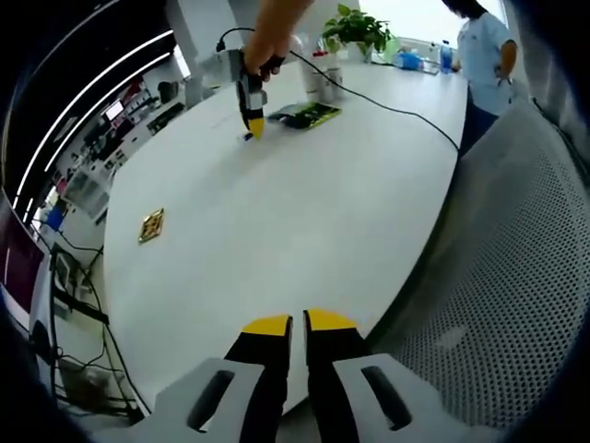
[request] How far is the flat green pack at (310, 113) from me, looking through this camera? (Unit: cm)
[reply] About 36.2 centimeters from the camera.
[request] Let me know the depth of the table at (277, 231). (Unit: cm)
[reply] Depth: 21.4 centimeters.
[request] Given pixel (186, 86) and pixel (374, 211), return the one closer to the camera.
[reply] Going with pixel (374, 211).
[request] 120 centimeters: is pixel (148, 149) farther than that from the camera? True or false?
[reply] False
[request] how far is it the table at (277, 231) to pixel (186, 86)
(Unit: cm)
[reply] approx 232.6 centimeters
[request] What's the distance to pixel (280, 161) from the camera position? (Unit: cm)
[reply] Approximately 28.8 centimeters.
